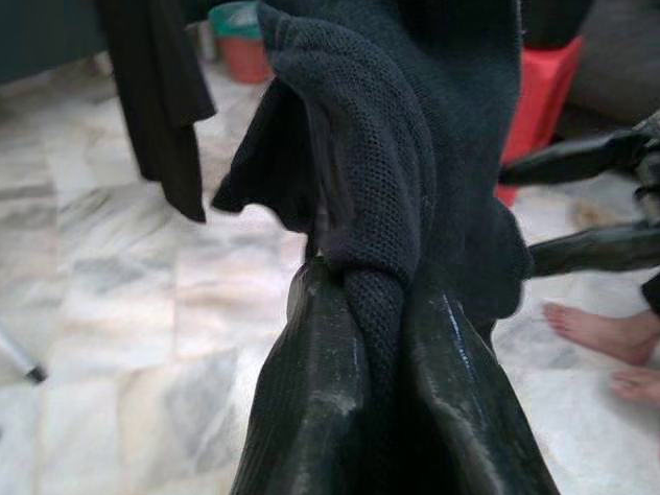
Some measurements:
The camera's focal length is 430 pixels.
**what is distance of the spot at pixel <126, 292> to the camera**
Roughly 103.8cm

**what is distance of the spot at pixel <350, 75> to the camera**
Roughly 8.0cm

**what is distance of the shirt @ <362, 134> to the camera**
Roughly 7.5cm

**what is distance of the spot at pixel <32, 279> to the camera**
Roughly 105.6cm

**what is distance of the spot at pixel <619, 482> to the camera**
Roughly 81.0cm

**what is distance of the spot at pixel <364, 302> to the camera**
Roughly 6.5cm

